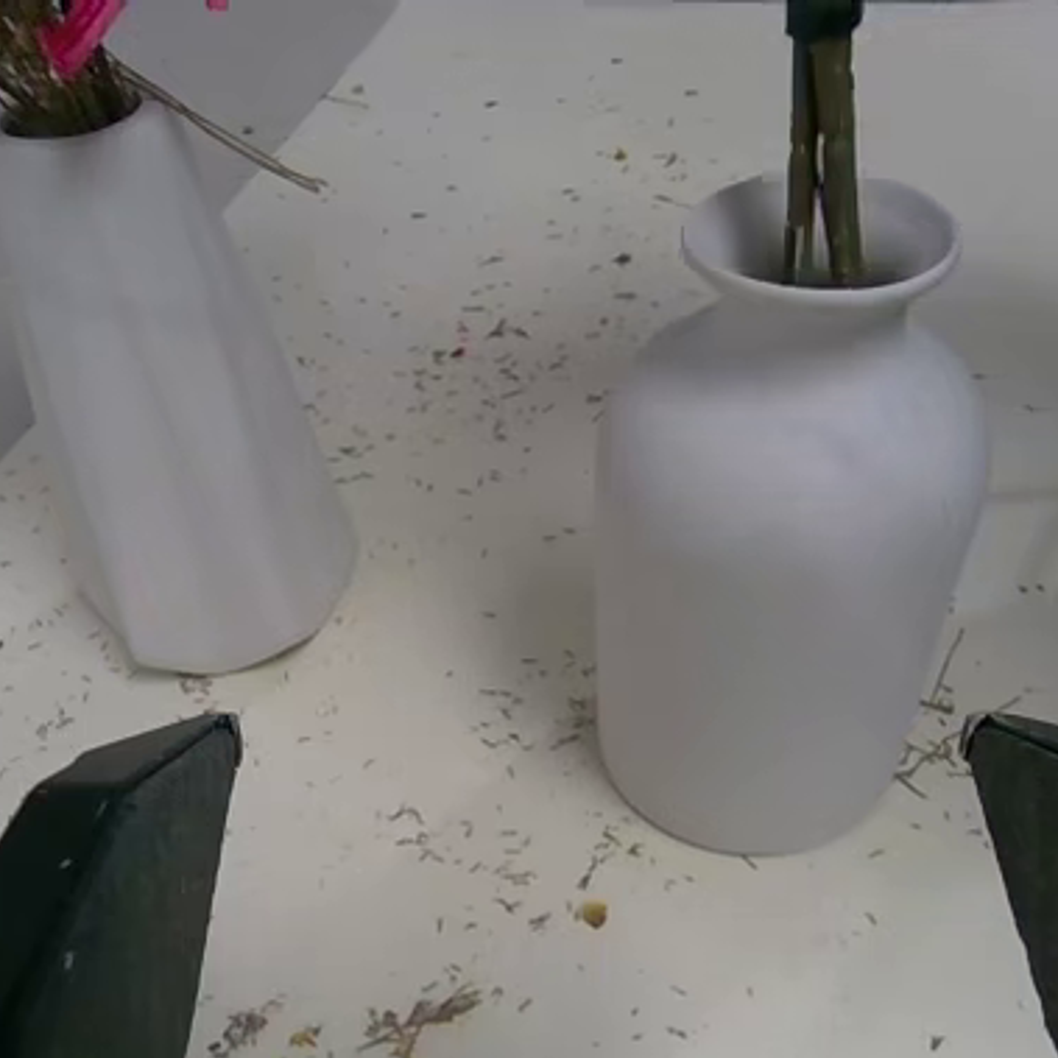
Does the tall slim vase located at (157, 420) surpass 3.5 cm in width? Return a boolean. true
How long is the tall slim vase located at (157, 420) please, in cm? It's 13 cm long.
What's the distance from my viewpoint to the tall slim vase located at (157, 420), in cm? Around 24 cm.
